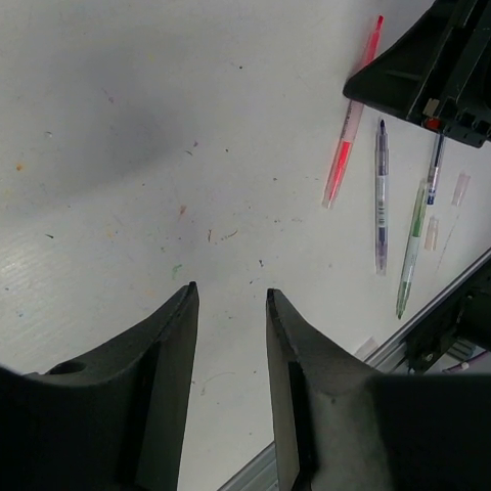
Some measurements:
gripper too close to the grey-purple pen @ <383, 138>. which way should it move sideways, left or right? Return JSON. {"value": "left"}
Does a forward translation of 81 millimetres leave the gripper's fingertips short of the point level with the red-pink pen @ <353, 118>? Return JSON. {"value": true}
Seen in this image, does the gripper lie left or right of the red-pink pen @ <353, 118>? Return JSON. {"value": "left"}
